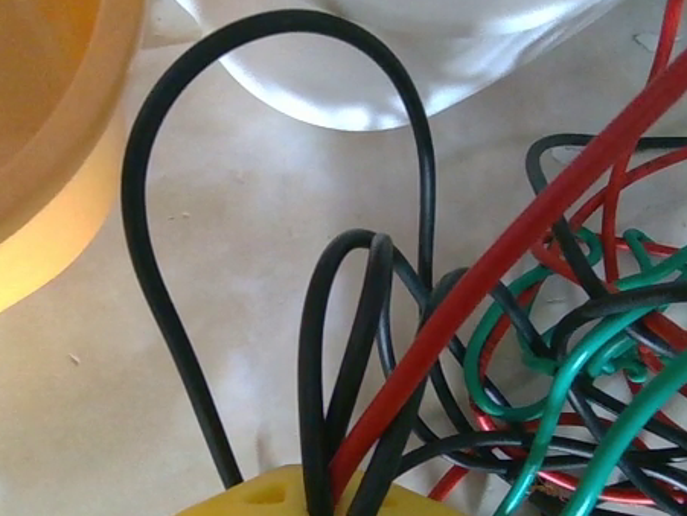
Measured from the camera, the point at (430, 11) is 9.3 centimetres away.
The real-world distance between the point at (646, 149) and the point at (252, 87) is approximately 11.3 centimetres.
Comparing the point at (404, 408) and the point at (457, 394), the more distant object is the point at (457, 394).
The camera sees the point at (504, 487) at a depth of 14.1 centimetres.
